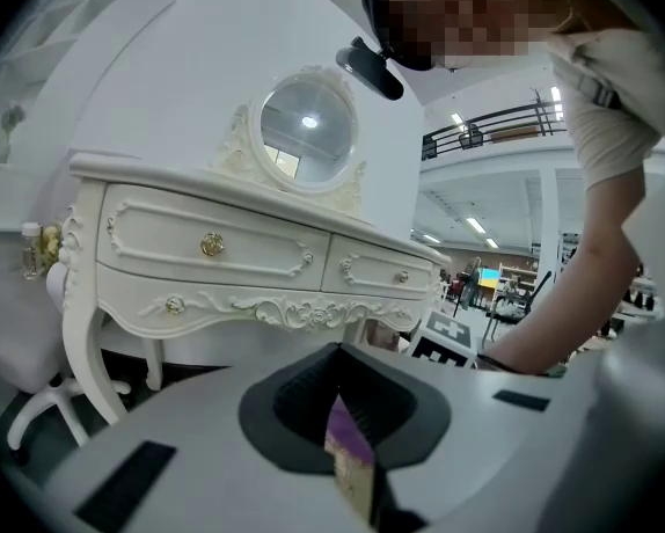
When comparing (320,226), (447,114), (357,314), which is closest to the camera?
(320,226)

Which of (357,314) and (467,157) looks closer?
(357,314)

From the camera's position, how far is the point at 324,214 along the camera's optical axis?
30.1 centimetres

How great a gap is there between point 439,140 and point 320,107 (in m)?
3.345

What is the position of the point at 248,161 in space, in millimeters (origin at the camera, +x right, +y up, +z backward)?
(-307, 378, -538)

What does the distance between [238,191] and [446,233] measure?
615.4 centimetres

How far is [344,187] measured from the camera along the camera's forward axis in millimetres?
750

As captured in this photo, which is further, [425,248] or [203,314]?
[425,248]

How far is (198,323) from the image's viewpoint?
9.08 inches

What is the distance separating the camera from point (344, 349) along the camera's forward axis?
10.2cm

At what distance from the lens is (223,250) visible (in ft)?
0.769

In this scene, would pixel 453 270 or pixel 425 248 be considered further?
pixel 453 270

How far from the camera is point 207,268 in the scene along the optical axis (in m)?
0.226

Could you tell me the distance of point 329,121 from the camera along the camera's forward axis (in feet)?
2.242

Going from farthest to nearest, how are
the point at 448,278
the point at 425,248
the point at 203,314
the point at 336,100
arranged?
the point at 448,278 > the point at 336,100 > the point at 425,248 > the point at 203,314

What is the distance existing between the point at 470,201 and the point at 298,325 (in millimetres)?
4279

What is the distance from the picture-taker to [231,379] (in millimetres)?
67

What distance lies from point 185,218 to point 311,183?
56.9cm

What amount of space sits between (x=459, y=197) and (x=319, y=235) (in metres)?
3.992

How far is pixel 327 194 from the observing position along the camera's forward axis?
2.342ft

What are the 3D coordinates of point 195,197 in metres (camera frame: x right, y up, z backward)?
(-0.190, 0.093, -0.194)

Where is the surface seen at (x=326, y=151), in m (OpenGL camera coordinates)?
(-0.030, 0.531, -0.711)

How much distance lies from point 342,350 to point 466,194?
3.981 meters
